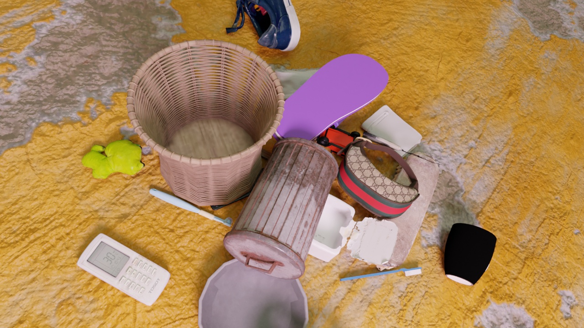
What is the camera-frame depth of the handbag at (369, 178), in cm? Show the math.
Edges: (344, 150), (410, 205)
True size across the line of sight ≈ 16.4 cm
Size in the image = √((410 − 344)² + (205 − 150)²) = 86 px
Focal length ≈ 420 px
Distance from the camera = focal length × true size / size in the image = 420 × 16.4 / 86 = 80.1 cm
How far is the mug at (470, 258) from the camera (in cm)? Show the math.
Edges: (476, 226), (458, 282)
True size across the line of sight ≈ 11.6 cm
Size in the image = √((476 − 458)² + (282 − 226)²) = 59 px
Distance from the camera = focal length × true size / size in the image = 420 × 11.6 / 59 = 82.6 cm
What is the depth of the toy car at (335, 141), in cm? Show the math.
Edges: (316, 140), (360, 134)
True size across the line of sight ≈ 9.1 cm
Size in the image = √((360 − 316)² + (140 − 134)²) = 44 px
Distance from the camera = focal length × true size / size in the image = 420 × 9.1 / 44 = 86.9 cm
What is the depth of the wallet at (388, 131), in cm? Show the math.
Edges: (371, 115), (412, 149)
True size across the line of sight ≈ 11.6 cm
Size in the image = √((412 − 371)² + (149 − 115)²) = 53 px
Distance from the camera = focal length × true size / size in the image = 420 × 11.6 / 53 = 91.9 cm
